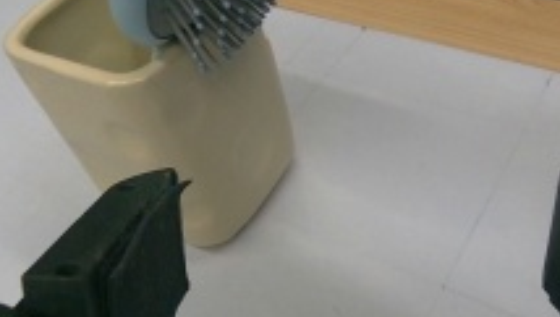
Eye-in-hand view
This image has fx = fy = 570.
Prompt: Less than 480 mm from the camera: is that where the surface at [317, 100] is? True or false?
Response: true

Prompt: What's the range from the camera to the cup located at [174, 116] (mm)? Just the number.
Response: 210

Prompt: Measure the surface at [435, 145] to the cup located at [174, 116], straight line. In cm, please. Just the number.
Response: 14.3

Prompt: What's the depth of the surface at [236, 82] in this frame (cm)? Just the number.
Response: 22.7

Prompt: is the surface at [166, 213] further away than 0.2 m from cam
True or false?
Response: false

